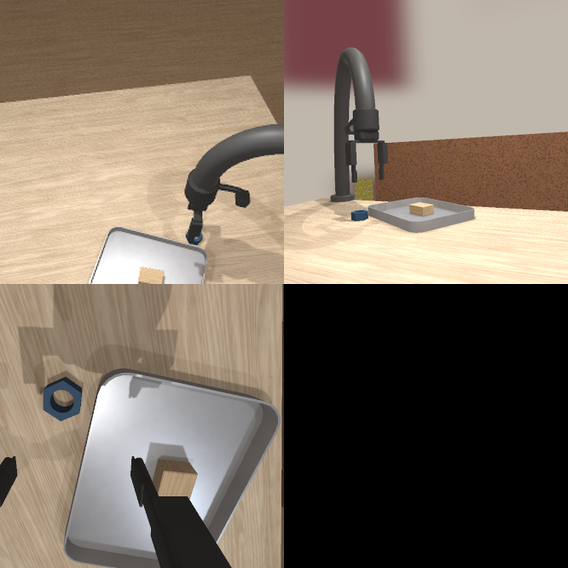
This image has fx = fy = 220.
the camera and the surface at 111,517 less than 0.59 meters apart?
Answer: Yep
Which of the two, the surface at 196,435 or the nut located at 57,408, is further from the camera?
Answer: surface at 196,435
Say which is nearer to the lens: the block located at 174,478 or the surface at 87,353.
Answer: surface at 87,353
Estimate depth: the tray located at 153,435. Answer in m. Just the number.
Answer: 0.268
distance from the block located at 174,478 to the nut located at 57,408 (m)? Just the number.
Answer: 0.152
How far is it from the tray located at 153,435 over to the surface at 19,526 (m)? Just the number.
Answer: 0.227
